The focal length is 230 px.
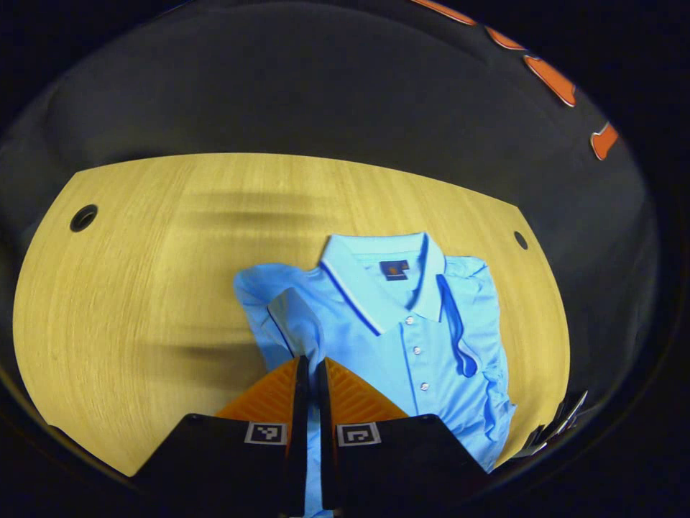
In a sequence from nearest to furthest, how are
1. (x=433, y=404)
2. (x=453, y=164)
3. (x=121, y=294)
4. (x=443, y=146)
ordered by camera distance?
1. (x=121, y=294)
2. (x=433, y=404)
3. (x=443, y=146)
4. (x=453, y=164)

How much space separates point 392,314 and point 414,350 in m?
0.053

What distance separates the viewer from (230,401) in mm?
146

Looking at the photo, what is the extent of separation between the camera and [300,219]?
274 mm

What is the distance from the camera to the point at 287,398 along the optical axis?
0.281 feet

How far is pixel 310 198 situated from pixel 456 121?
26.9 centimetres

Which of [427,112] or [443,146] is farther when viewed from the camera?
[443,146]

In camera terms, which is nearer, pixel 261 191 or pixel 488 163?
pixel 261 191

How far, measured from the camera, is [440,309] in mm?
260

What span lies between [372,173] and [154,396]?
461mm

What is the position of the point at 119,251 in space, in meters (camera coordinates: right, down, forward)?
(-0.260, -0.013, 0.171)

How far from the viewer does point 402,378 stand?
0.205m

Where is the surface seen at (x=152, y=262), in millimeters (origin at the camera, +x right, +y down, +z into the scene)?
(-205, 4, 184)

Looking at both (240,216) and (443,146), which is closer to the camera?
(240,216)

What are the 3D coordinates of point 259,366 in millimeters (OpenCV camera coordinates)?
(-73, 109, 173)

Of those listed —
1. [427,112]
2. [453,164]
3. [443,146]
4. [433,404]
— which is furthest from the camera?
[453,164]

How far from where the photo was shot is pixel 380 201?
0.338 m

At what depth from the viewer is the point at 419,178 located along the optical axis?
16.28 inches

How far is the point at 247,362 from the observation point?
0.564ft

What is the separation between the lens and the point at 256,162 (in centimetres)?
30.8

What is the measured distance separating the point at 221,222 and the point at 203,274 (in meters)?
0.077

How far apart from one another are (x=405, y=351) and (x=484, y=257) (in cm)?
25.1

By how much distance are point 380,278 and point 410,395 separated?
0.501 ft
